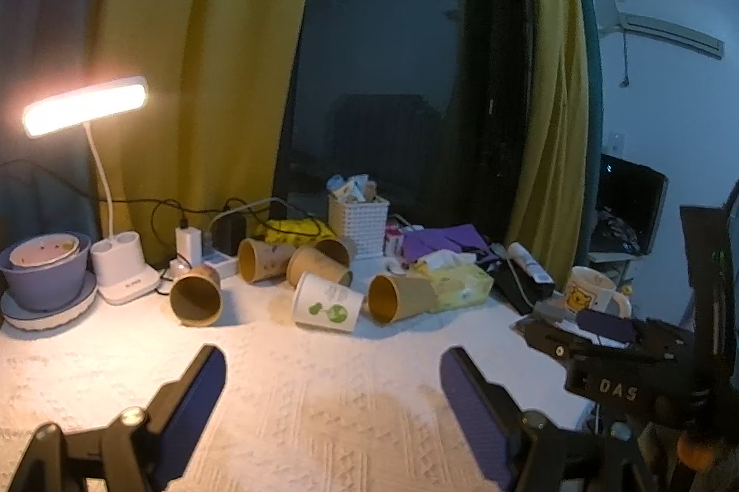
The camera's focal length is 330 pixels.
**Which should a helper touch first if told to work through the objects from right to left in this photo, the desk lamp or the white paper cup at (322,303)?**
The white paper cup.

**Is it false or true that the desk lamp lies on the side of the white paper cup at (322,303) opposite the left?**
False.

**If the image were rotated 180 degrees, which side would the plate at (61,315) be on, left or right?**
Right.

